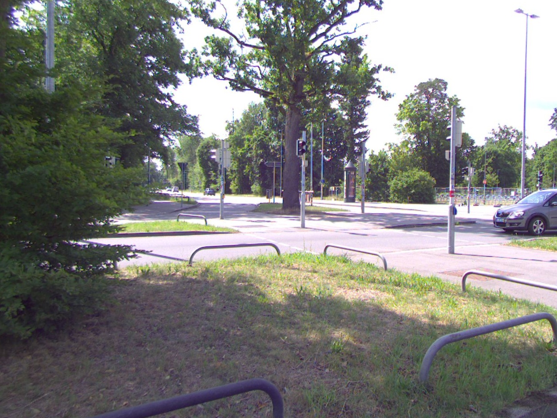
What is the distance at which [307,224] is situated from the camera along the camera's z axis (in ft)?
54.5

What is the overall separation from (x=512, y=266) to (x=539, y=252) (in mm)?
2465

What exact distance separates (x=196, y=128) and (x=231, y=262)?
28.0m

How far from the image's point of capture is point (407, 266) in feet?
27.0

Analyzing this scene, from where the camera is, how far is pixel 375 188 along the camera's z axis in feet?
193

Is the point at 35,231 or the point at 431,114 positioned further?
the point at 431,114

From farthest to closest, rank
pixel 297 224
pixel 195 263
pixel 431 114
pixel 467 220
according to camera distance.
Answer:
1. pixel 431 114
2. pixel 467 220
3. pixel 297 224
4. pixel 195 263

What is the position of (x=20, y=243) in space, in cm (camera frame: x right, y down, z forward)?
(-220, 28, 386)

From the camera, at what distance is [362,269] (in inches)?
295

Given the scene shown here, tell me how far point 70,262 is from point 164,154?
65.6 m

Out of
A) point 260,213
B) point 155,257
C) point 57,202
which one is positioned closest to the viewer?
point 57,202

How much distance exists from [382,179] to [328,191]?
15636 millimetres

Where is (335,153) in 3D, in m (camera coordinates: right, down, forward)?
(9.54, -8.90, 72.95)

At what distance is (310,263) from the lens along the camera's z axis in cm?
776

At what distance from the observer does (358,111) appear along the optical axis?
66.3 m

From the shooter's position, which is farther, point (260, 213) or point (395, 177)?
point (395, 177)

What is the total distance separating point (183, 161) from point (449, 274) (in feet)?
92.6

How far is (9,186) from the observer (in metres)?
3.54

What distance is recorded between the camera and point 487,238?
1295 cm

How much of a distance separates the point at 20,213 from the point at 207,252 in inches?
228

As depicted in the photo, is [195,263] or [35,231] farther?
[195,263]

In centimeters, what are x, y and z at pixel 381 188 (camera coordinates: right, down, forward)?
(1381, -265, 5818)

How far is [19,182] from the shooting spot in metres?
3.64
